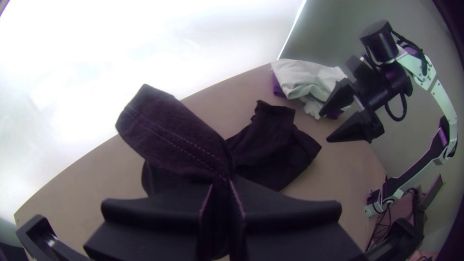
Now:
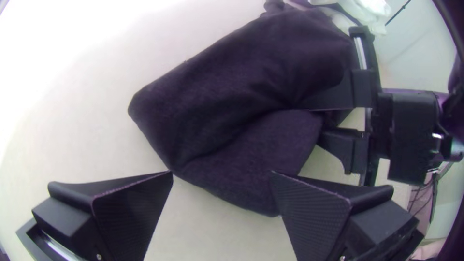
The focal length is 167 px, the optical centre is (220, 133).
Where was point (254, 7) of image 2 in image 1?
[249, 108]
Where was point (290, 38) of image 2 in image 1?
[262, 139]
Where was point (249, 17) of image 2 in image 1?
[245, 117]
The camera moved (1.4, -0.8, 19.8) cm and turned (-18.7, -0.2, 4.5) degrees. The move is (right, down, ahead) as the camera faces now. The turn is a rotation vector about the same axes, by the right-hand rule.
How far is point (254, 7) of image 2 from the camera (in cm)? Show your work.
Same point in image 1: (249, 108)
Lens distortion: too large to triangulate
Depth ≈ 22.6 cm
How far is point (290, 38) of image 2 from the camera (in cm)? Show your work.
Same point in image 1: (262, 139)
Lens distortion: too large to triangulate
Depth ≈ 15.0 cm
